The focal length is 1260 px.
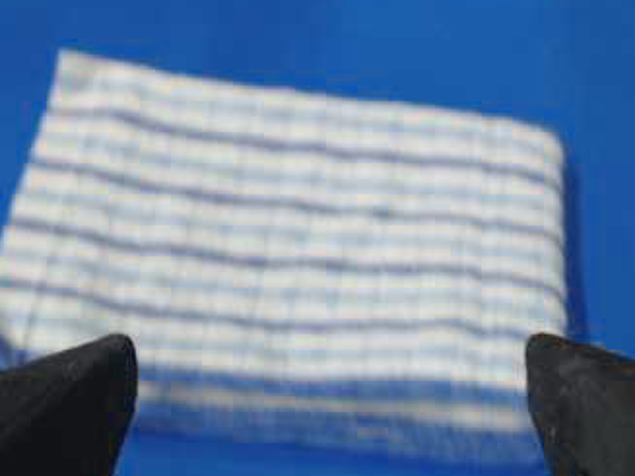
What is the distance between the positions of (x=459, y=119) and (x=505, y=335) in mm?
97

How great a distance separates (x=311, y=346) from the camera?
388 mm

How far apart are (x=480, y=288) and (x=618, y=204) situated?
8.1 centimetres

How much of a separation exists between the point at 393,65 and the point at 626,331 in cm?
14.7

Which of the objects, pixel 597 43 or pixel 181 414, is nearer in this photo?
pixel 181 414

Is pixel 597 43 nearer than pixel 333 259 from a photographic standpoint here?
No

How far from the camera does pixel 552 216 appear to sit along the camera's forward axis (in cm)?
43.5

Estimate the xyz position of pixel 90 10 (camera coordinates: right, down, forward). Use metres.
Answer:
(-0.089, -0.089, 0.504)

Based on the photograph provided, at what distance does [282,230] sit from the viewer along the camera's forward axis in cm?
41.9

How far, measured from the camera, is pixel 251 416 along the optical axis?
37.7cm

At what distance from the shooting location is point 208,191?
428mm

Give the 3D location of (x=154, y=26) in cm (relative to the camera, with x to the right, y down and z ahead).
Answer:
(-6.4, -8.3, 50.1)

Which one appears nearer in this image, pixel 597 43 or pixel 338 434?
pixel 338 434

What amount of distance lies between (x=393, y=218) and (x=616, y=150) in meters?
0.105

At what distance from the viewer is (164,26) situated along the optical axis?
0.501 meters

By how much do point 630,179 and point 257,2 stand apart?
16.6 cm

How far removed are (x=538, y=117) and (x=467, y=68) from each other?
0.036 m

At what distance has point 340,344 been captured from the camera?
15.29 inches

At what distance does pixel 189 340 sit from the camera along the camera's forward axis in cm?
38.6

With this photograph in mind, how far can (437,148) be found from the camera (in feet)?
1.467

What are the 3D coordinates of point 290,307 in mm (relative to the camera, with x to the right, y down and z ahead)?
(-9, 22, 398)
